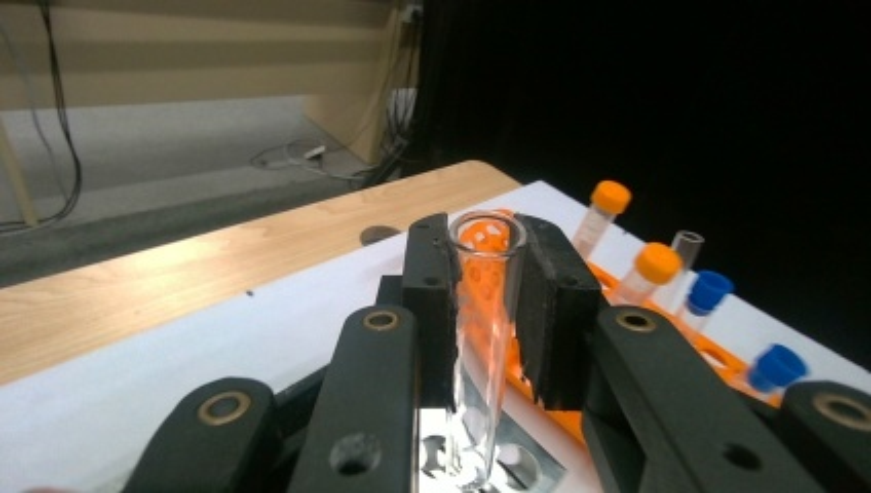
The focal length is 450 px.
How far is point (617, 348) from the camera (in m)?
0.066
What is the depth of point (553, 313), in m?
0.080
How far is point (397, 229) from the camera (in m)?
0.461
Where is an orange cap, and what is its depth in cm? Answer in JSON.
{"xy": [658, 261], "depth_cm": 22.7}
